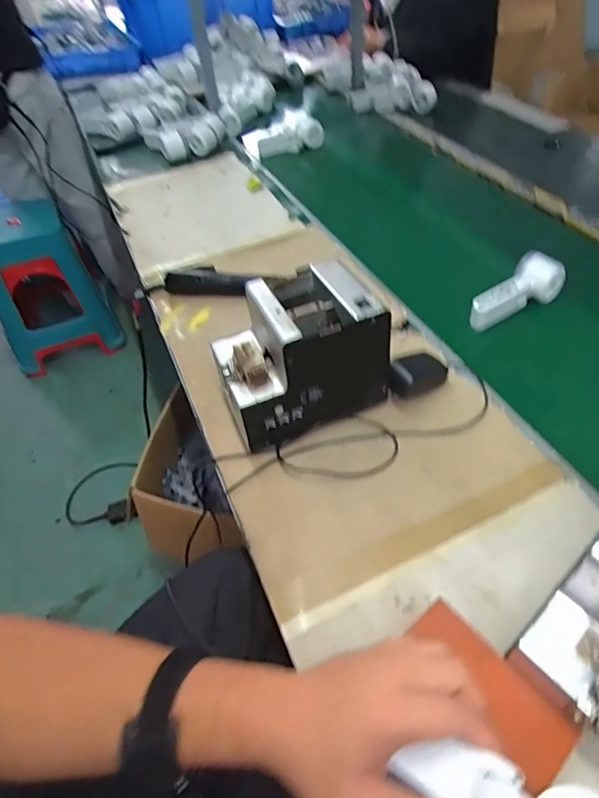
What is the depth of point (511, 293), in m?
0.70
